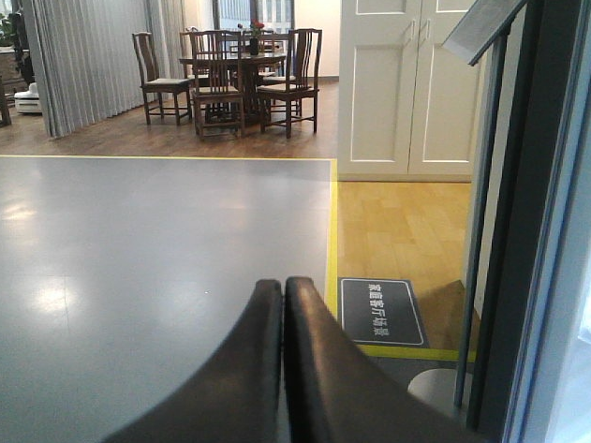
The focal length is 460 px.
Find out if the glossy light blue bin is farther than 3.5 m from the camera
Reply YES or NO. I can't find the glossy light blue bin in this picture.
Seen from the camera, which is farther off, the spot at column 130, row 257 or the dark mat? The spot at column 130, row 257
